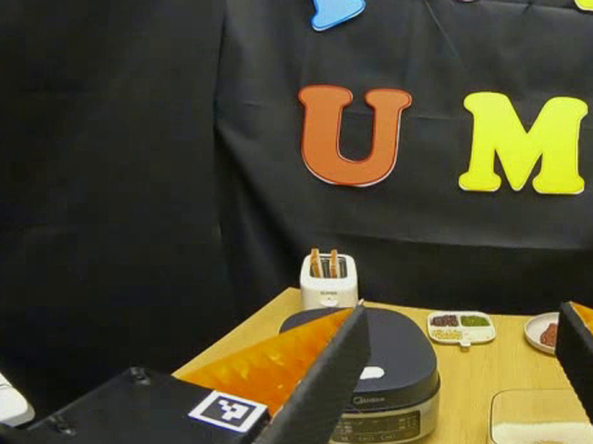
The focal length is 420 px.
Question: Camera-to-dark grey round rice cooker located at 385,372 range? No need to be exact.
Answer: 0.48 m.

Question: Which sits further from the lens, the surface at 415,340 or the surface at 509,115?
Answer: The surface at 509,115.

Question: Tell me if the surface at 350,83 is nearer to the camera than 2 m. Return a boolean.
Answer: True

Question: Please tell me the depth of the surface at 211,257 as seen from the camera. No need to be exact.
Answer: 1.30 m.

